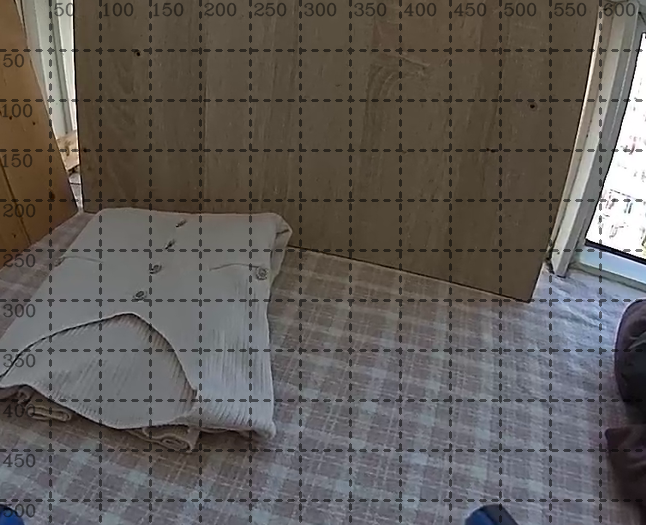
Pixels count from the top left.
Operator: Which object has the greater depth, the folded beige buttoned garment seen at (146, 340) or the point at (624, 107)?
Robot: the point at (624, 107)
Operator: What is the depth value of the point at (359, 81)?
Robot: about 50.4 cm
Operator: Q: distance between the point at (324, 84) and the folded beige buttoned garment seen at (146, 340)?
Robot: about 30.4 cm
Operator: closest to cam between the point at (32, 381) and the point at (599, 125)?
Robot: the point at (32, 381)
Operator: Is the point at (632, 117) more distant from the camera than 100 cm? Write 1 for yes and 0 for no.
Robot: 0
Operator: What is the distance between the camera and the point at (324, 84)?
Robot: about 51.2 cm
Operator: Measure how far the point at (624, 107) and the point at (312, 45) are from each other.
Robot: about 34.7 cm
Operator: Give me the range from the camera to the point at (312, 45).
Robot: about 49.7 cm
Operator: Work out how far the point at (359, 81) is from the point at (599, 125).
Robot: about 27.1 cm
